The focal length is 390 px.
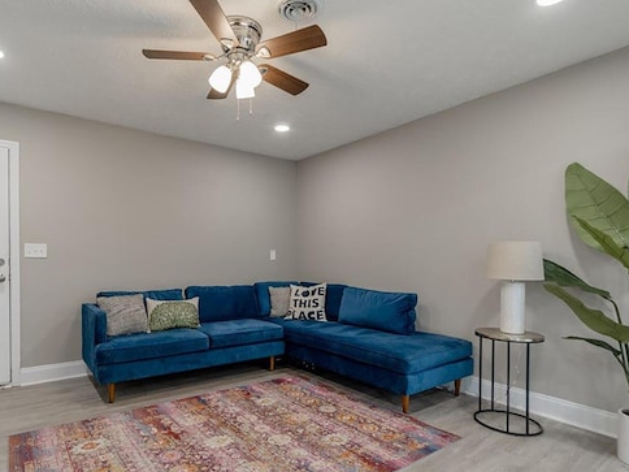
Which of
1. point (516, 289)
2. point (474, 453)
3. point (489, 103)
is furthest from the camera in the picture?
point (489, 103)

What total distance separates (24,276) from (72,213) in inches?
28.2

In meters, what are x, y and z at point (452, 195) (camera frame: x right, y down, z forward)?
(1.25, -0.36, 3.75)

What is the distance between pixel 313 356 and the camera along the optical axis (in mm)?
3763

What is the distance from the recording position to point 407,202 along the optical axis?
163 inches

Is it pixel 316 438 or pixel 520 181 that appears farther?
pixel 520 181

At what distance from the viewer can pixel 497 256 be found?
295cm

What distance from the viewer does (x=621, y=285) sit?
277 cm

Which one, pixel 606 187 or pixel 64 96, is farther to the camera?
pixel 64 96

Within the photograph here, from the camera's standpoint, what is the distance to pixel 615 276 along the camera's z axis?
9.17 feet

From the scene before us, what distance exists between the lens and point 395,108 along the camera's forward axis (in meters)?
3.72

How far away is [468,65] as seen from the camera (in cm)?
295

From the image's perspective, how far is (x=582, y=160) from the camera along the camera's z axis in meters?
2.99

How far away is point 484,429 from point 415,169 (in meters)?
2.39

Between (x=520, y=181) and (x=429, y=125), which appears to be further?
(x=429, y=125)

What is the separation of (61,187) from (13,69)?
46.7 inches

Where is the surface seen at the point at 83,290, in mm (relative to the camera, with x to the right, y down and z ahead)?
(-2303, 545, 3677)

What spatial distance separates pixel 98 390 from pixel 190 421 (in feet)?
3.72

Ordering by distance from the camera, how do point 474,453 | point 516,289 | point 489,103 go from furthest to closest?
point 489,103, point 516,289, point 474,453

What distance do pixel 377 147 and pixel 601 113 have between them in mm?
2004

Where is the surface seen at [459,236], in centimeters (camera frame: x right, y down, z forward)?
(129, 1, 367)

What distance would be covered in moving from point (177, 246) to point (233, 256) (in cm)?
75

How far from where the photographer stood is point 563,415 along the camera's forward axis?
2.98 m
